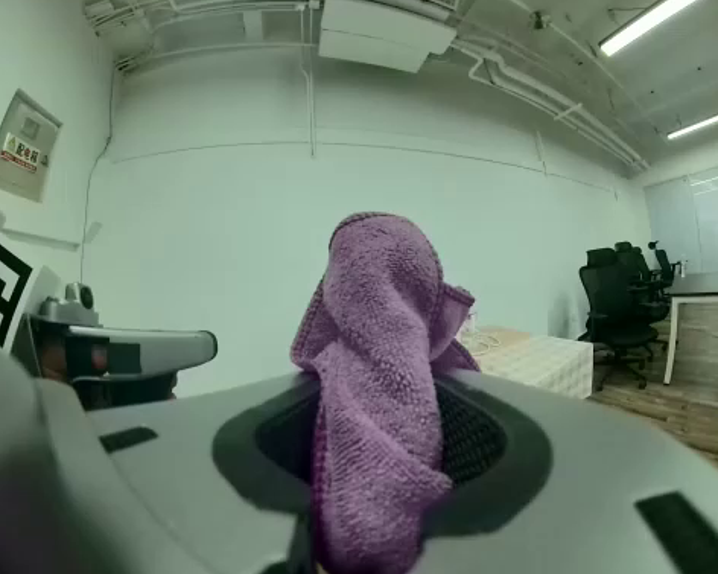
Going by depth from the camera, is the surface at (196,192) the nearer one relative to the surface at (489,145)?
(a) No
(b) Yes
b

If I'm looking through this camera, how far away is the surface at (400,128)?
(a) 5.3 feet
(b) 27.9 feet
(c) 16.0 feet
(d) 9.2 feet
a

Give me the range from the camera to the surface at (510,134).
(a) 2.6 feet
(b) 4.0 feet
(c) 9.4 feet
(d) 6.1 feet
d

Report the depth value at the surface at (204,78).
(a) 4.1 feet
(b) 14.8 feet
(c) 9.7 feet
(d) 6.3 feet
a

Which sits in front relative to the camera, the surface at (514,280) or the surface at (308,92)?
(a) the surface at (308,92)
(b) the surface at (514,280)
a

